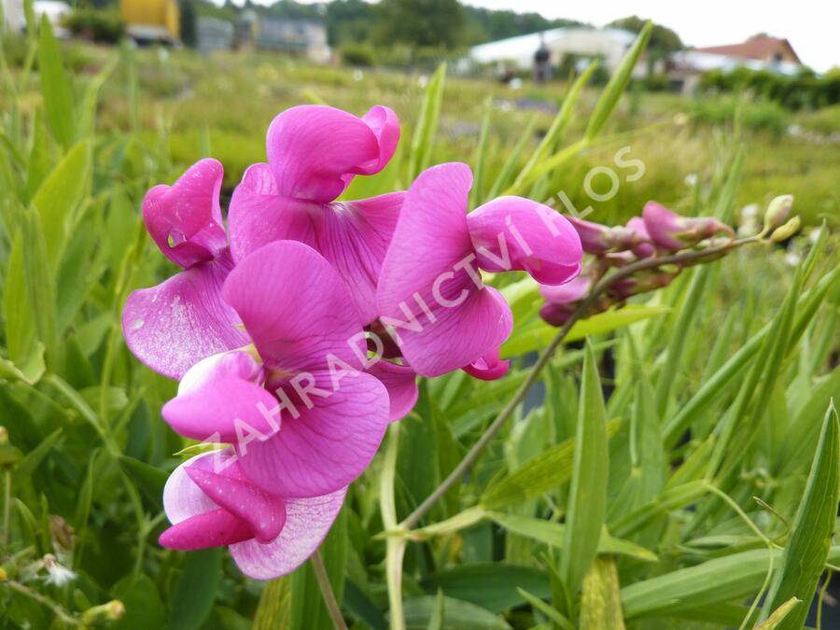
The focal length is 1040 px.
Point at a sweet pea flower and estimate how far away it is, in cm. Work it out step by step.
Position in the image: (288, 379)
Edges: (279, 241), (298, 497)
Apparent size = √((298 - 279)² + (497 - 241)²) = 257 px
Real size ≈ 2.9 cm
Distance from the camera = focal length · real size / apparent size = 1040 · 2.9 / 257 = 11.7 cm
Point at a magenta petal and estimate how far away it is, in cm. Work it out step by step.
Position in the image: (440, 280)
Edges: (428, 170), (447, 371)
Apparent size = √((447 - 428)² + (371 - 170)²) = 202 px
Real size ≈ 2.4 cm
Distance from the camera = focal length · real size / apparent size = 1040 · 2.4 / 202 = 12.4 cm
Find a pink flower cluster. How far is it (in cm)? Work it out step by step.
Position in the image: (316, 322)
Edges: (163, 542), (440, 165)
Apparent size = √((440 - 163)² + (542 - 165)²) = 468 px
Real size ≈ 5.5 cm
Distance from the camera = focal length · real size / apparent size = 1040 · 5.5 / 468 = 12.2 cm
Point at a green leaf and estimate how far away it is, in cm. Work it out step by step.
Position in the image: (586, 479)
Edges: (575, 591), (588, 341)
Apparent size = √((588 - 575)² + (591 - 341)²) = 250 px
Real size ≈ 4.2 cm
Distance from the camera = focal length · real size / apparent size = 1040 · 4.2 / 250 = 17.5 cm
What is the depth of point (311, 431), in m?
0.120
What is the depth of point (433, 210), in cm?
11.9
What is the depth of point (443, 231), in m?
0.120
